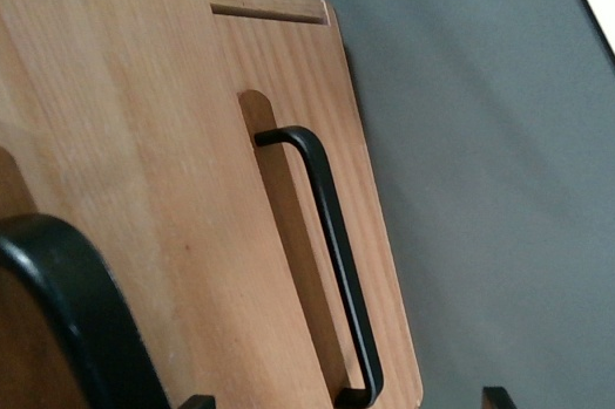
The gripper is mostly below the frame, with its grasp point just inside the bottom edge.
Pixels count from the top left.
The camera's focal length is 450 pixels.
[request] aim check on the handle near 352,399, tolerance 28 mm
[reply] No
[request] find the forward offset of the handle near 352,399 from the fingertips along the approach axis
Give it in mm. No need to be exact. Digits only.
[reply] 112
